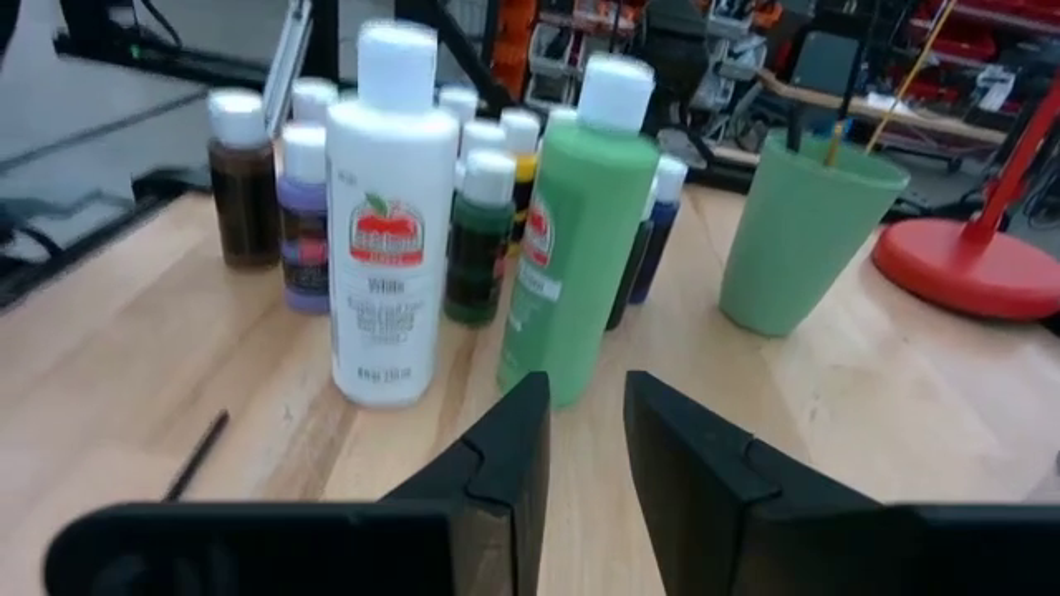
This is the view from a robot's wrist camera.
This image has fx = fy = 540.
1. Which edge should a side-to-side scan start from, right or left, if the green cup located at 815,207 is meant to come ahead of the green bottle located at 598,158?
a) right b) left
a)
2. Would the green bottle located at 598,158 have to shift left in the image to move horizontally toward the green cup located at 815,207?
a) yes b) no
b)
